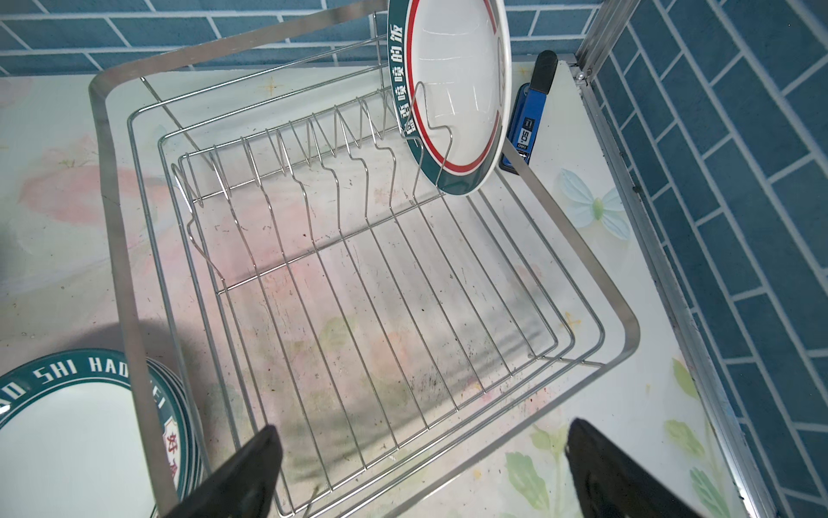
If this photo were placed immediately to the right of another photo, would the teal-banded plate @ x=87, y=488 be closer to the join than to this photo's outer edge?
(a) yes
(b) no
a
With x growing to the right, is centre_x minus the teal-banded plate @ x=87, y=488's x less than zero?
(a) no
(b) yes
a
